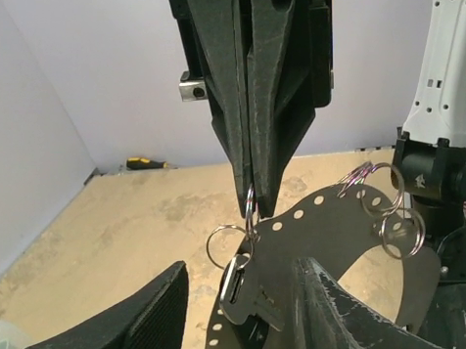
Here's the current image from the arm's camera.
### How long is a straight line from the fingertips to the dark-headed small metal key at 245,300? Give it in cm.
About 1.8 cm.

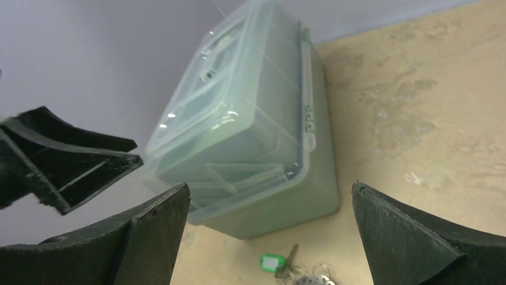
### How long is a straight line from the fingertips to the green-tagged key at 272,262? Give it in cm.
About 29.3 cm.

